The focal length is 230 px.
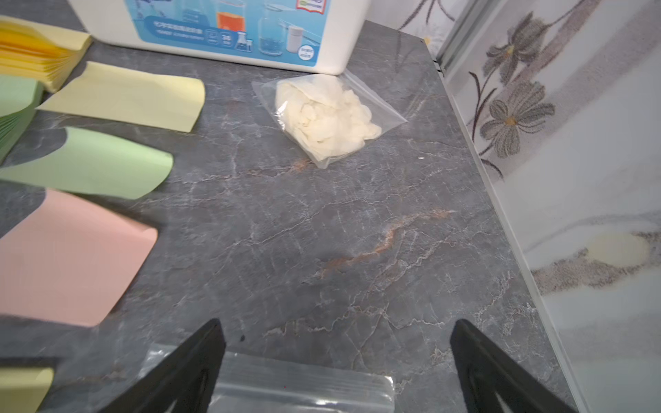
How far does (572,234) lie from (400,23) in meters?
0.433

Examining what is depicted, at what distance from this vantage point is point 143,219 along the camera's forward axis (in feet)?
0.586

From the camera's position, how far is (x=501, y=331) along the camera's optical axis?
222 mm

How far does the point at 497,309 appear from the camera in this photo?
0.232 meters

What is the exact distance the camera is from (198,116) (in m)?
0.238

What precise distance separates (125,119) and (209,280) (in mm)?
163

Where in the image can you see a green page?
[90, 164]

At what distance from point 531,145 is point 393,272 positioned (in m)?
0.301

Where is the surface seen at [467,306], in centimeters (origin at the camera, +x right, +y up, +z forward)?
(12.6, -9.6, 22.4)

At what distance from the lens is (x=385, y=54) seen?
1.334ft

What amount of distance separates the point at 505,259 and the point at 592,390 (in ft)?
0.537

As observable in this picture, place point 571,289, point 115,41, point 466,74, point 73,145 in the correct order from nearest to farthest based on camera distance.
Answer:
point 73,145 → point 115,41 → point 571,289 → point 466,74

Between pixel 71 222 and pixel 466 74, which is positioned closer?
pixel 71 222

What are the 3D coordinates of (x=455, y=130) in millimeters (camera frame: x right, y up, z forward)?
(187, 103, 365)

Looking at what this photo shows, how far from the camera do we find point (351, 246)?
22.0cm

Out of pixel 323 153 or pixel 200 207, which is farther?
pixel 323 153

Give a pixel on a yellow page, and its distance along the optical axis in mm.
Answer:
(125, 96), 222 mm

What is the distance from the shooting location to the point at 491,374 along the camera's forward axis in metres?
0.075

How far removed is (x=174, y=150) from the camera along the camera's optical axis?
0.698 feet

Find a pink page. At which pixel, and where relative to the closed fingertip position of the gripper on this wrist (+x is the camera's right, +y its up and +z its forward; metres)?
(68, 257), offset (-0.177, 0.016, 0.057)
